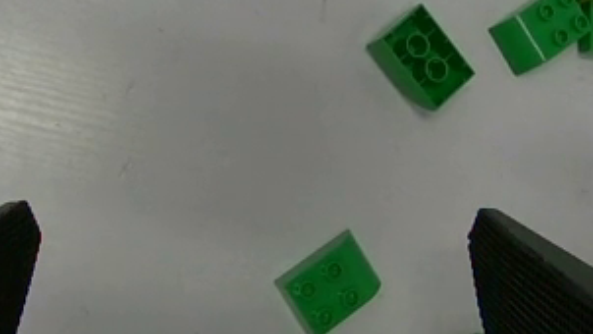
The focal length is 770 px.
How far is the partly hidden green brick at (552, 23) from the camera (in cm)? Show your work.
True size ≈ 5.0 cm
Endpoints: (503, 53), (579, 7)
Size in the image = √((579 - 503)² + (53 - 7)²) = 89 px
Depth = focal length · true size / size in the image = 770 · 5.0 / 89 = 43.3 cm
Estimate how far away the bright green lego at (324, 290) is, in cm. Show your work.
True size ≈ 4.3 cm
Endpoints: (295, 311), (365, 261)
Size in the image = √((365 - 295)² + (311 - 261)²) = 86 px
Depth = focal length · true size / size in the image = 770 · 4.3 / 86 = 38.5 cm
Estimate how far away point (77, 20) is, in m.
0.366
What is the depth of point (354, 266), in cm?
37.8
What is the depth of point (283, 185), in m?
0.388
